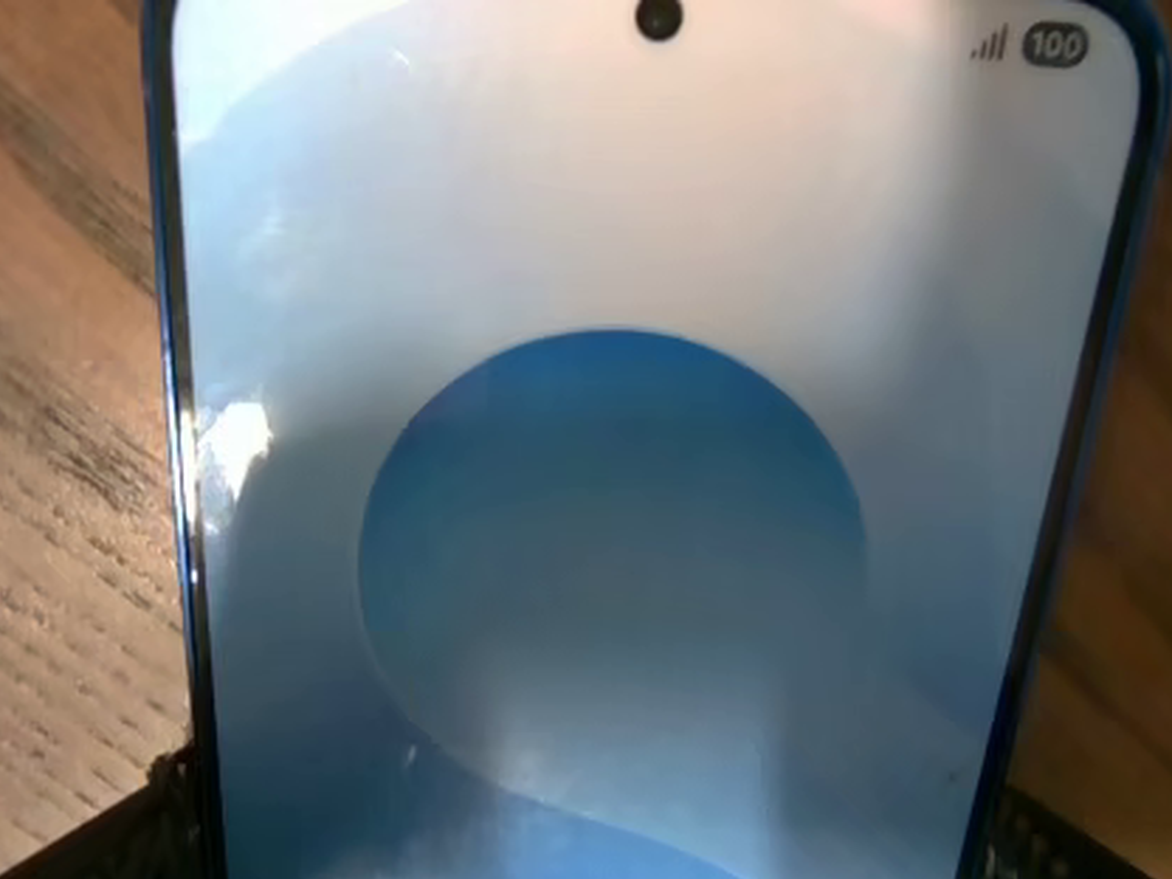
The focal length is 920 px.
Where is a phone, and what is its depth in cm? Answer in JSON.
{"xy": [640, 271], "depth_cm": 6.9}
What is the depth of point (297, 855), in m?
0.08
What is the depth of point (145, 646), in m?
0.09
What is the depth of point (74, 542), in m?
0.09
